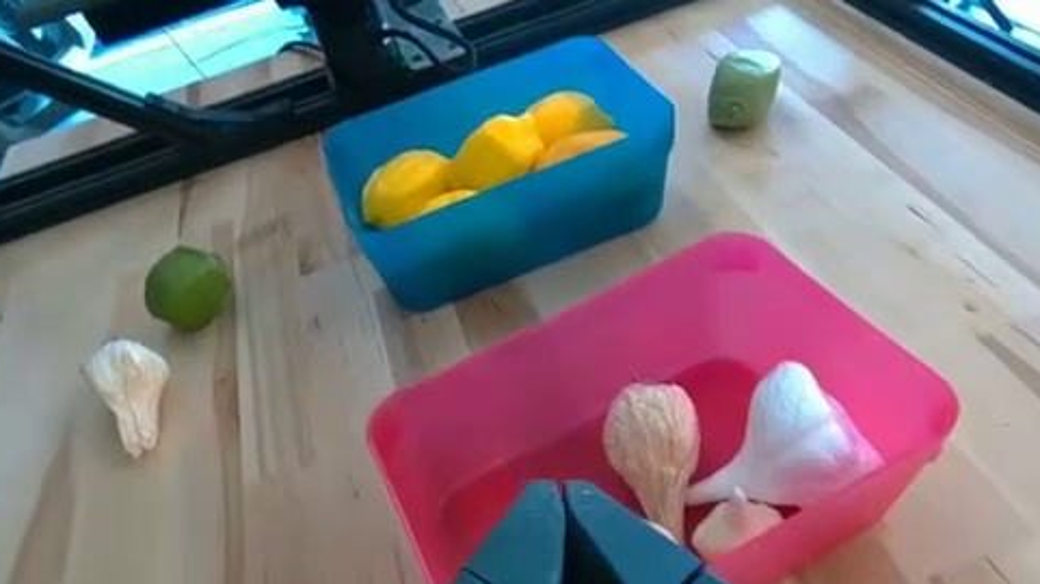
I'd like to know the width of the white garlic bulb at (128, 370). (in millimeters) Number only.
36
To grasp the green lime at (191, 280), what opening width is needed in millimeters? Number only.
46
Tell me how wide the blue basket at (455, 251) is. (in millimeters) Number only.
196
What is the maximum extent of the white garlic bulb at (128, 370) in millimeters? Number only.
53
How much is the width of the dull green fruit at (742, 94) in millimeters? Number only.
41
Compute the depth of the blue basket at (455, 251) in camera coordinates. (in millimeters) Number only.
379
